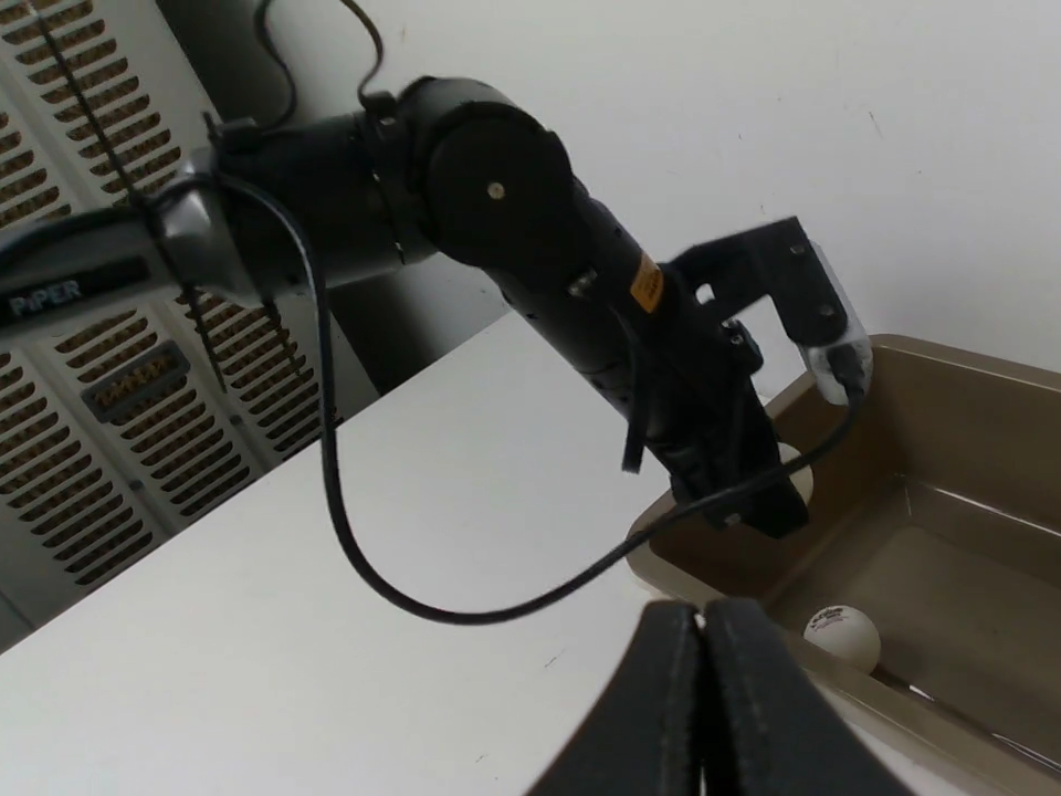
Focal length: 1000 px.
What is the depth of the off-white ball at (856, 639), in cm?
50.7
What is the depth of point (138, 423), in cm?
119.4
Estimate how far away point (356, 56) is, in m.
0.949
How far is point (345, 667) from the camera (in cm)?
65.7
